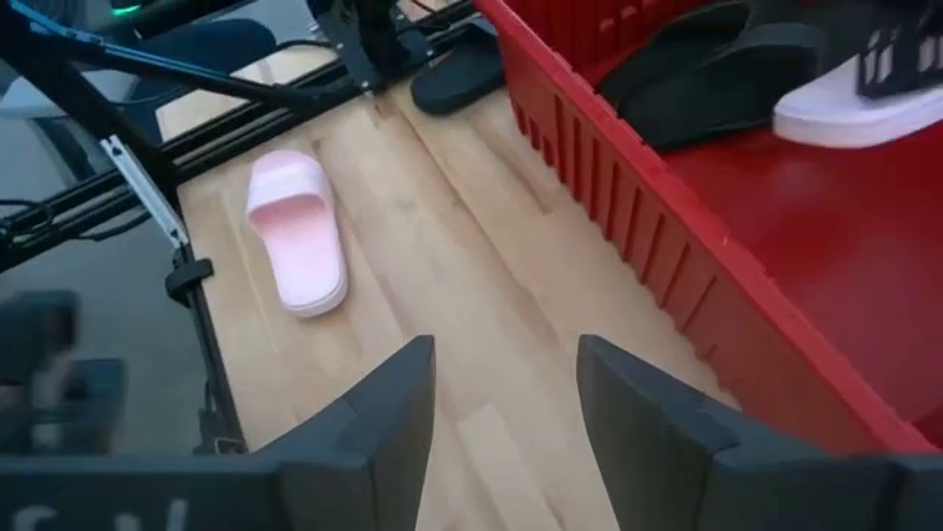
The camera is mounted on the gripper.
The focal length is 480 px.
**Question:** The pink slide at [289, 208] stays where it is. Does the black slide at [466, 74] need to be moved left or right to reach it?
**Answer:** left

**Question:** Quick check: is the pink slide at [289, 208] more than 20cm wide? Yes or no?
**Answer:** no

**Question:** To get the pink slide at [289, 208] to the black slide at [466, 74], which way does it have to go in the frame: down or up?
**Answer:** up

